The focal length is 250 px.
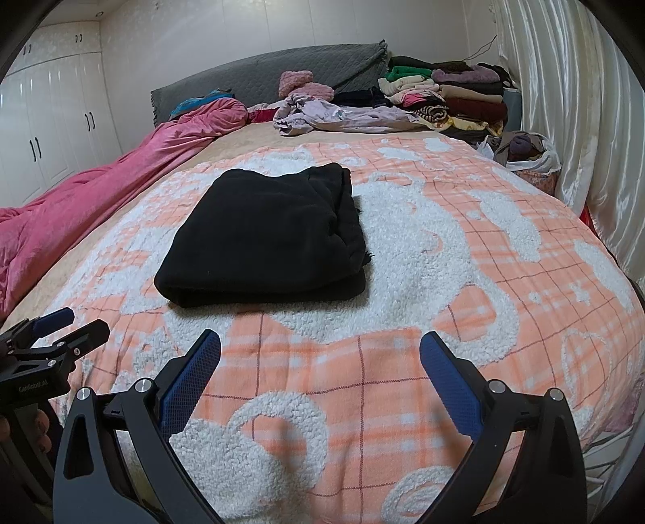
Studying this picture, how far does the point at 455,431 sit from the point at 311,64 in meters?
2.27

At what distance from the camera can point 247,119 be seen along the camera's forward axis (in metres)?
1.56

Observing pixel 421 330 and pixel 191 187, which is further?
pixel 191 187

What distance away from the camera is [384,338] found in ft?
0.57

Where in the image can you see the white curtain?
[584,100]

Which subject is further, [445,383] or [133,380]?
[133,380]

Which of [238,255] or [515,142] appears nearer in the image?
[238,255]

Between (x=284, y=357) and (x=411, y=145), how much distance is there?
652 mm

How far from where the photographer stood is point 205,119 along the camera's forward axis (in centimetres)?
115.9

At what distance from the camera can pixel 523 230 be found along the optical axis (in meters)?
0.25

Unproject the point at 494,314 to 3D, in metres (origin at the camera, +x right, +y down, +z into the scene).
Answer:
(0.149, 0.043, 0.170)

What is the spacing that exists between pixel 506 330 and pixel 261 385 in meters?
0.20

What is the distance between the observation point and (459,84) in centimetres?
118.0

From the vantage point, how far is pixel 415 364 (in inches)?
6.20

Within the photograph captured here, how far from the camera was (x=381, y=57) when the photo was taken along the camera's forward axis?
1.49m

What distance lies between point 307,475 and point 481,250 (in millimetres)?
263

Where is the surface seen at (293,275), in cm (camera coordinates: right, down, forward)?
(-2.1, 0.9, 19.5)

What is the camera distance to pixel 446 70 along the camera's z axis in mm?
1209
